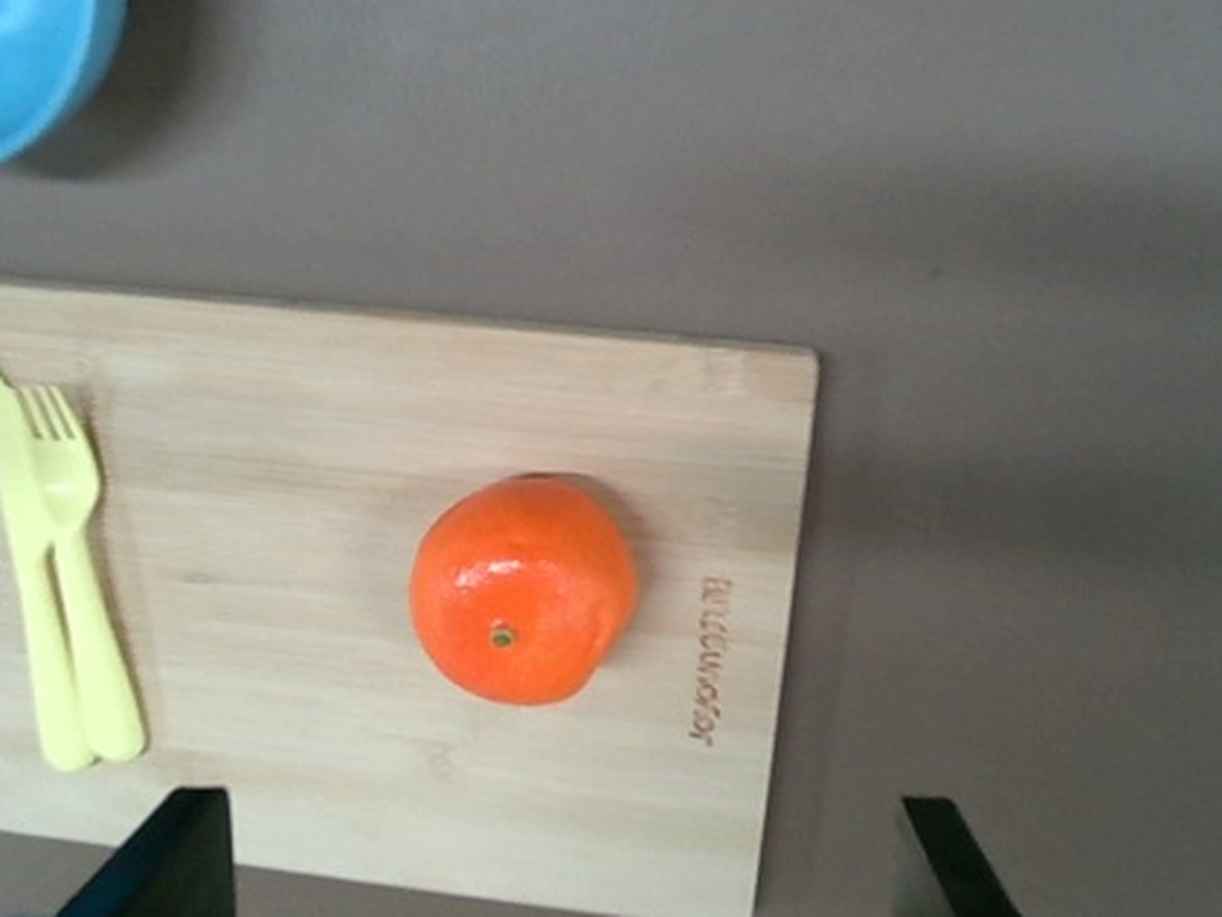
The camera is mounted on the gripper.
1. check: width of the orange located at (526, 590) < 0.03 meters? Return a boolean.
false
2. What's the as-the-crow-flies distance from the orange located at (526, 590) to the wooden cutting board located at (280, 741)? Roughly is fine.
0.16 meters
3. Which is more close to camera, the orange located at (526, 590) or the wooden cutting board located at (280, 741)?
the orange
